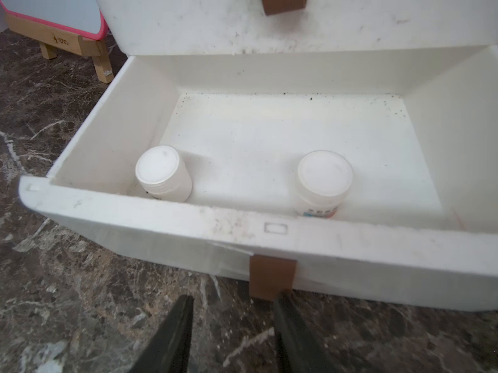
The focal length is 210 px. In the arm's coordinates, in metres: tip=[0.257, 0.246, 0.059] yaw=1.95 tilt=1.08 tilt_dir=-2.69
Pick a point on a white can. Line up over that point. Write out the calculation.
White can: at (162, 174)
Going straight down, the gripper lands at: (240, 317)
Gap right in the image ≈ -0.048 m
Gap up in the image ≈ 0.075 m
Image right, in the arm's axes = (cos(yaw), sin(yaw)) = (cos(1.95), sin(1.95)) = (-0.370, 0.929)
Image up, in the arm's axes = (-sin(yaw), cos(yaw)) = (-0.929, -0.370)
Move = gap right × image right + gap up × image up = -0.048 × (-0.370, 0.929) + 0.075 × (-0.929, -0.370) = (-0.052, -0.072) m
New position = tip + move = (0.257, 0.246) + (-0.052, -0.072) = (0.205, 0.174) m
Length of the move = √((-0.052)² + (-0.072)²) = 0.089 m
Lined up before the move (within 0.02 m)? 0.089 ≥ 0.02, so no
